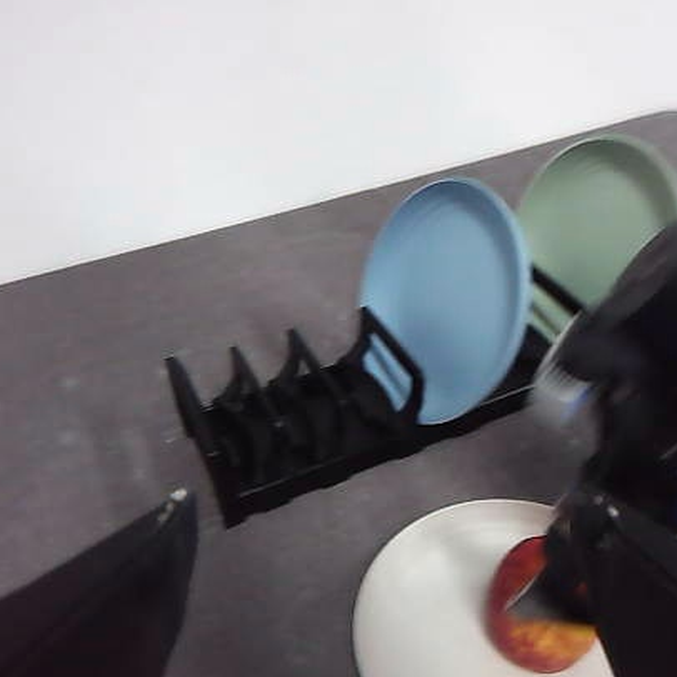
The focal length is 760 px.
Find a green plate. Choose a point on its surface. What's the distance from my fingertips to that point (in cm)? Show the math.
Where the fingertips would meet: pixel (385, 514), depth ≈ 13.3 cm
Green plate: pixel (609, 192), depth ≈ 66.0 cm
Forward = object depth - fingertip depth = 66.0 - 13.3 = 52.7 cm
Right of the fingertips ≈ 19.4 cm
Down from the fingertips ≈ -17.4 cm
Total distance = √(forward² + right² + down²) = √(52.7² + 19.4² + (-17.4)²) = 58.8 cm
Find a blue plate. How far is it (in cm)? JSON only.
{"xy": [446, 280], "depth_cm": 63.2}
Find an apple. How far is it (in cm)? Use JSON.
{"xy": [537, 644], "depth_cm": 45.0}
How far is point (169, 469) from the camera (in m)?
0.613
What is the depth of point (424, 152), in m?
0.984
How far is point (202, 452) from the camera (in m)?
0.628
